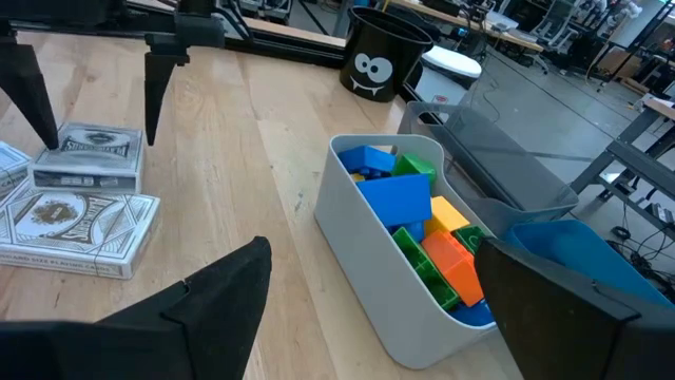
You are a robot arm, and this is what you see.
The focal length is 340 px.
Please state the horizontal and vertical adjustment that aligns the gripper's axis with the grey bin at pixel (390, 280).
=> right by 25 millimeters, down by 85 millimeters
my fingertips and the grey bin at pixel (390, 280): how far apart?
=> ~139 millimeters
